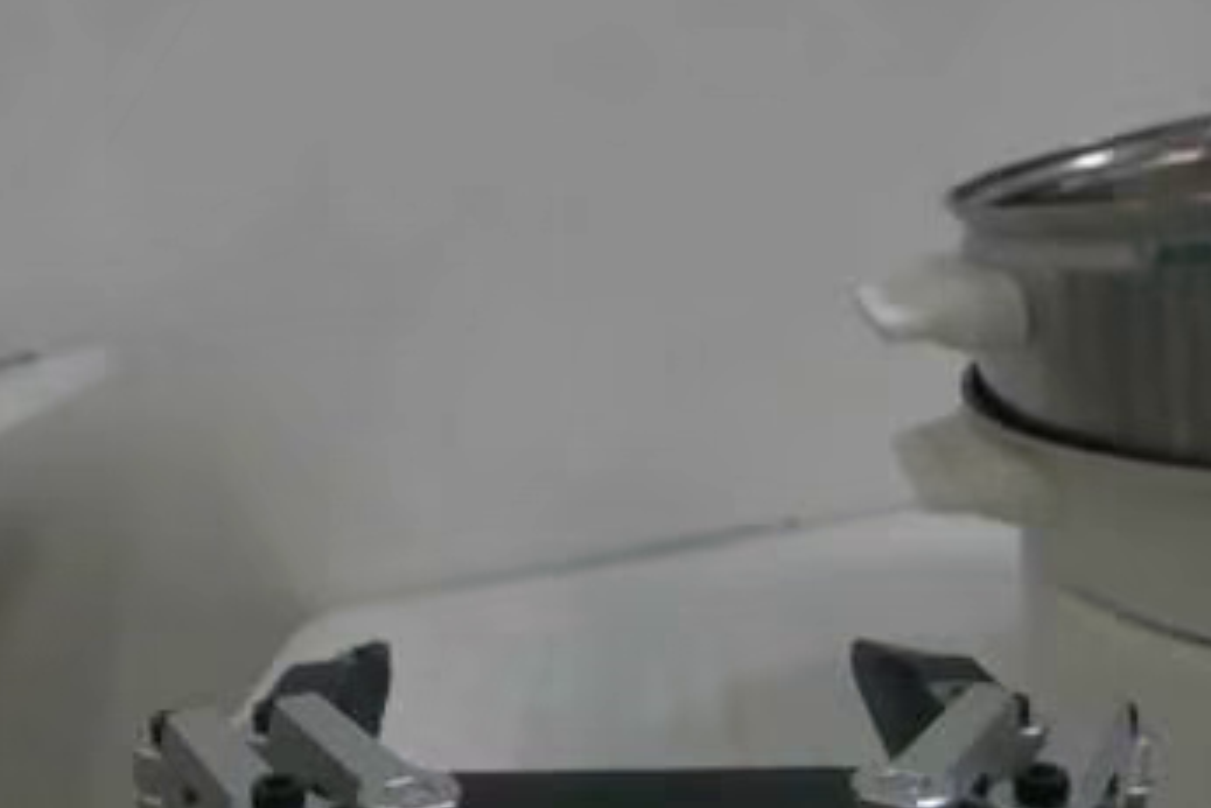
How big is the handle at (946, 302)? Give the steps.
Actual size: about 5.5 cm
Edge pixels: (859, 302), (1023, 302)
Size in the image = 1023 - 859 = 164 px
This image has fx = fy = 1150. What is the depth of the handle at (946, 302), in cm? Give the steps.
Depth = focal length * actual size / size in the image = 1150 * 5.5 / 164 = 38.6 cm
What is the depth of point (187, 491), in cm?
78.5
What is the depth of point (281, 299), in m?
0.75
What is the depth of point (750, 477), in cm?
75.0
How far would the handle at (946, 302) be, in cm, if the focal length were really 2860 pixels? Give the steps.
Depth = focal length * actual size / size in the image = 2860 * 5.5 / 164 = 95.9 cm
